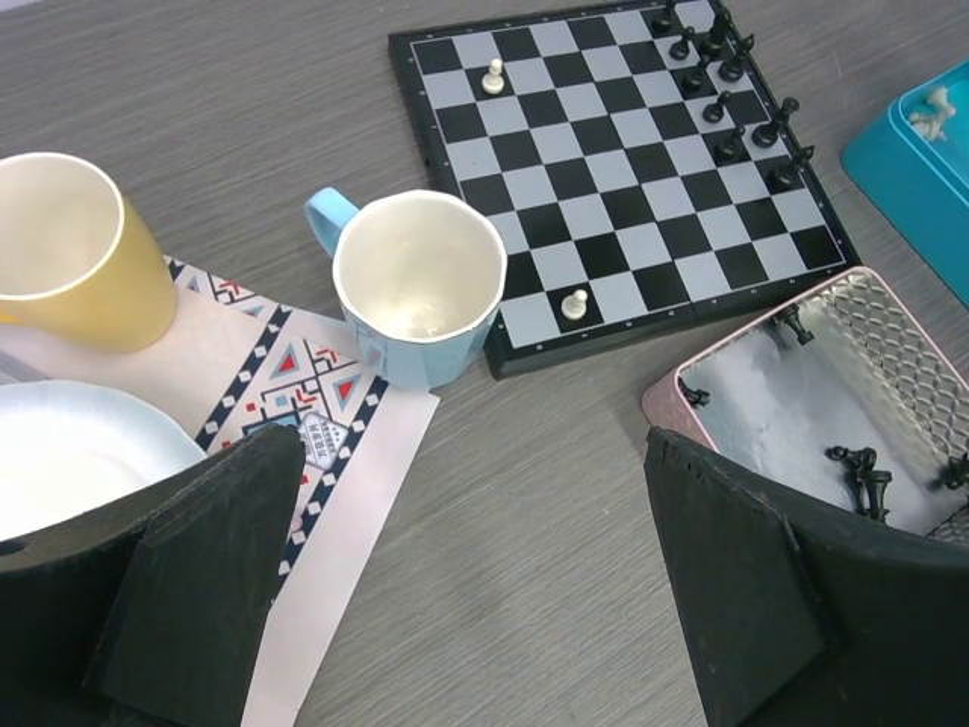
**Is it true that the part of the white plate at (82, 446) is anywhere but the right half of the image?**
yes

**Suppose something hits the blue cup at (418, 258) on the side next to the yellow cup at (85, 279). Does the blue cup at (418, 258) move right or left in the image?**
right

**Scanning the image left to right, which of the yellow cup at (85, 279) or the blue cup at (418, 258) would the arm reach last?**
the blue cup

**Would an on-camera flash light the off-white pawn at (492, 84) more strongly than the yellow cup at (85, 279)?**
no

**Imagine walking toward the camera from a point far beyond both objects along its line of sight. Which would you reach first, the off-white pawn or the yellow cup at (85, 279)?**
the off-white pawn

